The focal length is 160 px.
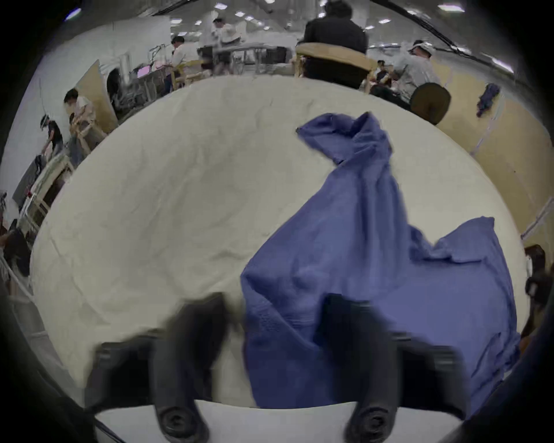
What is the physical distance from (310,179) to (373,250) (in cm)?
8.9

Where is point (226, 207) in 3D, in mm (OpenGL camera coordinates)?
(-43, 13, -136)

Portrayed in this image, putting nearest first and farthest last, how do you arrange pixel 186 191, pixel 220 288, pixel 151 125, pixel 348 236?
pixel 220 288, pixel 348 236, pixel 186 191, pixel 151 125

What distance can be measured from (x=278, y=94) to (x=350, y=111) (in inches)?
7.20

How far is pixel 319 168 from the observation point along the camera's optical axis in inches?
6.62

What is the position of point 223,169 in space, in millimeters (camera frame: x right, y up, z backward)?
(-57, 56, -162)

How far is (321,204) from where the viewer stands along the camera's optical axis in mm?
139

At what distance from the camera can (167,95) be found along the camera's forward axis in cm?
41.7

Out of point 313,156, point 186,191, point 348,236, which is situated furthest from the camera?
point 313,156

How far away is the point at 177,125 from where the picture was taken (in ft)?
0.76

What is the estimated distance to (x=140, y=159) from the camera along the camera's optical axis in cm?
18.0

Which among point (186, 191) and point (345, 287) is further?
point (186, 191)

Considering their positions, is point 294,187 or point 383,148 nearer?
point 294,187

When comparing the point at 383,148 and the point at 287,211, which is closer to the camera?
the point at 287,211

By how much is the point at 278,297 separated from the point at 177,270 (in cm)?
7.6

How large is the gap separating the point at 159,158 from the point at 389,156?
1.085 feet

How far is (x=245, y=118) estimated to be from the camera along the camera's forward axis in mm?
234

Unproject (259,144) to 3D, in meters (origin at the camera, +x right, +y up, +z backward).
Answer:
(-0.022, 0.096, -0.188)

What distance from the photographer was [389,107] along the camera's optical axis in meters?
0.47

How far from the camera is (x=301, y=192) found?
14.8cm

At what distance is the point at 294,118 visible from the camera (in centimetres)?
24.2

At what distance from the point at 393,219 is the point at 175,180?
0.23 metres

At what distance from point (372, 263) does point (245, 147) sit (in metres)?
0.18
